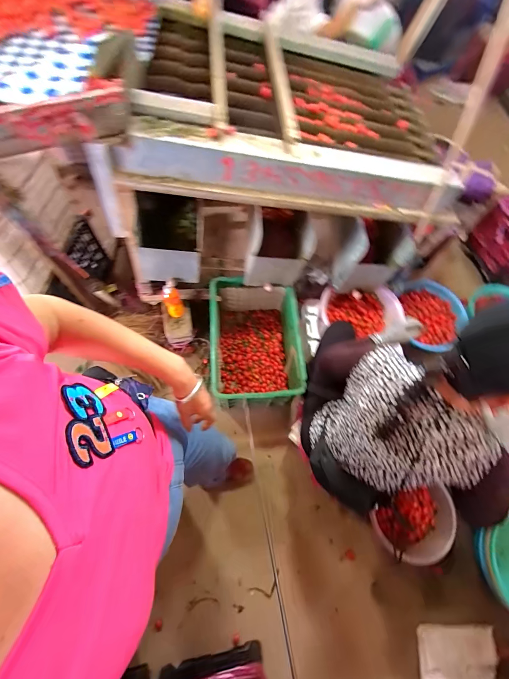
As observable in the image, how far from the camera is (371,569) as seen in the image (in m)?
1.18

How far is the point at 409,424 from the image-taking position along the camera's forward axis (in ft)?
2.17

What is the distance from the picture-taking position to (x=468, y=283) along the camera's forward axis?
1.78 m

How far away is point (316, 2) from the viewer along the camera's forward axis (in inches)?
65.75

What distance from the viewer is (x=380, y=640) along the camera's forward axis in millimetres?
1106

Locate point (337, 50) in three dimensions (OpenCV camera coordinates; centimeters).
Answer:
(35.6, -124.2, 125.0)

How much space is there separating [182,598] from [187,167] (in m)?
1.50

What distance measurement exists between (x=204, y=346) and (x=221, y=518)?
78.2 centimetres

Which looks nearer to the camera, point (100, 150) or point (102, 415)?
point (102, 415)

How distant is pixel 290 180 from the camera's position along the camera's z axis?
2.973 ft

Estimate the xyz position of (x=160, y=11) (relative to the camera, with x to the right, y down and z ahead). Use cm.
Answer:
(-36.7, -128.1, 113.7)

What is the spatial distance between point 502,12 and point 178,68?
3.024 ft

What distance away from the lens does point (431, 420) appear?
0.64 m

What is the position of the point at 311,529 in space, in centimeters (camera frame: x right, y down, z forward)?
(23.3, 78.1, 119.9)

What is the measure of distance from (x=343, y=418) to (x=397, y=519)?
2.417 feet

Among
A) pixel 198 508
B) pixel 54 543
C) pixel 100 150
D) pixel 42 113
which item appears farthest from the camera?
pixel 198 508

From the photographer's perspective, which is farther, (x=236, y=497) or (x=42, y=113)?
(x=236, y=497)

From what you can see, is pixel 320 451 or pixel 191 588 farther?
pixel 191 588

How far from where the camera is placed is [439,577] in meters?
1.16

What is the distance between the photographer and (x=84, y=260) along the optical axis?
5.216 feet

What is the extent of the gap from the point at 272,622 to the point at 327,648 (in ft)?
0.78

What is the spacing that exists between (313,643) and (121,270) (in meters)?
2.00

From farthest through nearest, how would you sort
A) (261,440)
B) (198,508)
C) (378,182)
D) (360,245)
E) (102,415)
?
(261,440), (198,508), (360,245), (378,182), (102,415)
